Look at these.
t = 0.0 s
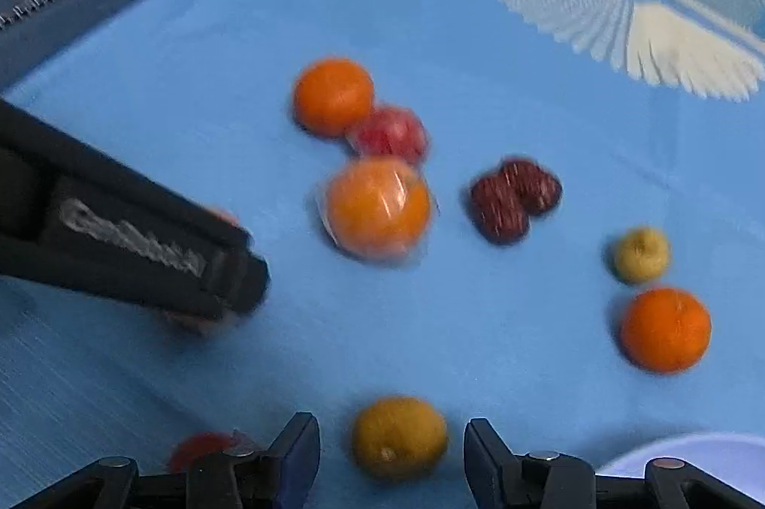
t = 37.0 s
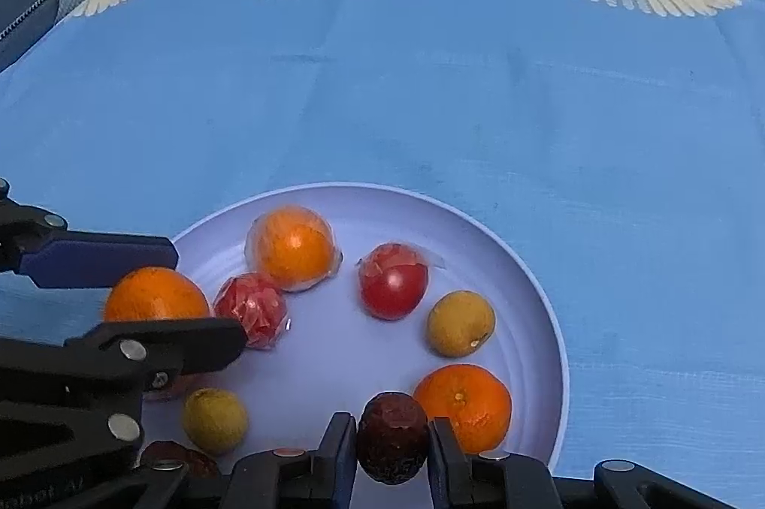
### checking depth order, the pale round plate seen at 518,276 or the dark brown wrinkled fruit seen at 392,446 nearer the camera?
The dark brown wrinkled fruit is closer to the camera.

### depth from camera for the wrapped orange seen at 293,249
It's about 23.8 cm away.

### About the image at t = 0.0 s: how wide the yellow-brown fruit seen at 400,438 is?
About 2.9 cm across.

